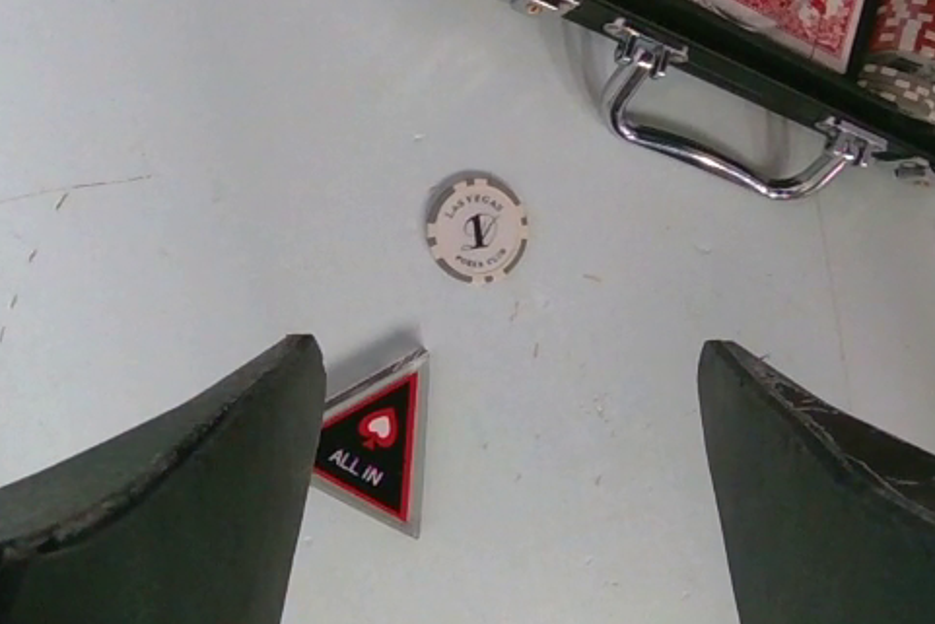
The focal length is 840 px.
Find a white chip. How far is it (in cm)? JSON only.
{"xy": [473, 218], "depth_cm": 32.0}
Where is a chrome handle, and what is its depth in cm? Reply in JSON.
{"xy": [646, 53], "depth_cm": 31.0}
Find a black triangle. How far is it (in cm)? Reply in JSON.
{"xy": [364, 459], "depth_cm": 30.3}
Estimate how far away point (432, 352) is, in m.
0.32
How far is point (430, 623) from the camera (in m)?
0.32
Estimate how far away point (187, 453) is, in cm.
9.2
